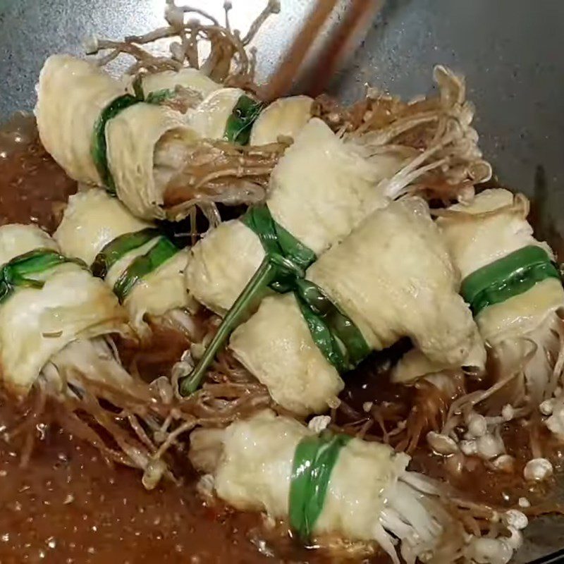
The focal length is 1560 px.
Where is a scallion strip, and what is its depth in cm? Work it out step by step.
Location: (241, 313)
Opposite edges: (180, 393), (283, 256)
Apparent size = √((283 − 180)² + (393 − 256)²) = 171 px
True size ≈ 5.2 cm
Depth = focal length × true size / apparent size = 1560 × 5.2 / 171 = 47.4 cm
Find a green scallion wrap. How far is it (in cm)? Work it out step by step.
Location: (311, 479)
Opposite edges: (299, 536), (326, 431)
Apparent size = √((326 − 299)² + (536 − 431)²) = 108 px
True size ≈ 3.1 cm
Depth = focal length × true size / apparent size = 1560 × 3.1 / 108 = 44.8 cm
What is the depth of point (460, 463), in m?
0.479
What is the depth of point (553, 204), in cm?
54.4
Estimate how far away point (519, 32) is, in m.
0.568
